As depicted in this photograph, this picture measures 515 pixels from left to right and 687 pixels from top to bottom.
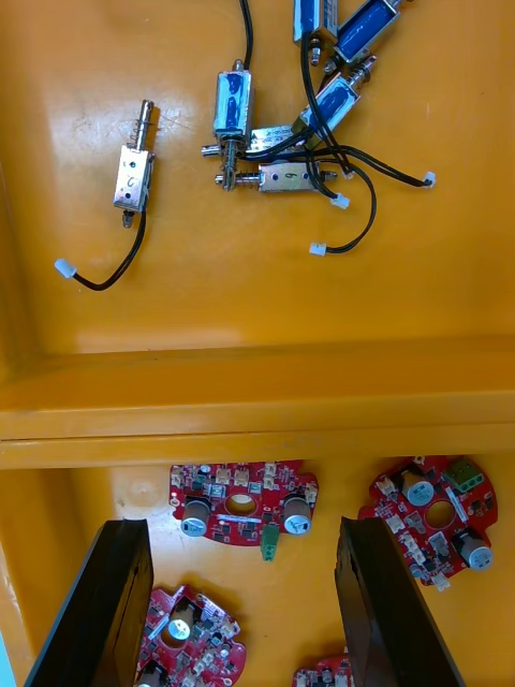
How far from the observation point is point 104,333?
247mm

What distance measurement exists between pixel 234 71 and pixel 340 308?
12.9cm

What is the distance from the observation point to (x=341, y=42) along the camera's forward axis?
0.620ft

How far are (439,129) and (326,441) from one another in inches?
6.46

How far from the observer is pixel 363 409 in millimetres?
183

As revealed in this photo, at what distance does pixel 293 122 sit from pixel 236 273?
0.08m

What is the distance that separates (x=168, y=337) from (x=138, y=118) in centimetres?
11.5

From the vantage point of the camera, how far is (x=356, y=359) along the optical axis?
22.1 centimetres

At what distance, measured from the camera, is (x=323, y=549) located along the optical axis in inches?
11.01

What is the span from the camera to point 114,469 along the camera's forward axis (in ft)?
0.89

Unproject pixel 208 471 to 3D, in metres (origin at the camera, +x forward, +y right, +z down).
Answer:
(0.254, -0.023, 0.083)

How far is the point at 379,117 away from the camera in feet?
0.69

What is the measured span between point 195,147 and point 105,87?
0.05 meters

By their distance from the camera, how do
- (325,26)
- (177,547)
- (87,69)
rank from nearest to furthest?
1. (325,26)
2. (87,69)
3. (177,547)

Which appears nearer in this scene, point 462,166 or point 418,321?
point 462,166

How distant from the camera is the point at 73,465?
0.647ft

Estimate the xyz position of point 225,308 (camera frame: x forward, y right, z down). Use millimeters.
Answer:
(240, -12, -14)

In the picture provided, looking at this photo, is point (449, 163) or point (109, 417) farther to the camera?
point (449, 163)

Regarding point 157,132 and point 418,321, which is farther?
point 418,321

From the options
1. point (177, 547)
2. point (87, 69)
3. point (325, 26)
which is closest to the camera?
point (325, 26)

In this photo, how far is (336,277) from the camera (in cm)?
23.2

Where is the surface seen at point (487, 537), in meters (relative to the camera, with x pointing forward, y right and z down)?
(0.272, 0.157, 0.133)

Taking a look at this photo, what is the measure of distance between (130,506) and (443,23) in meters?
0.32
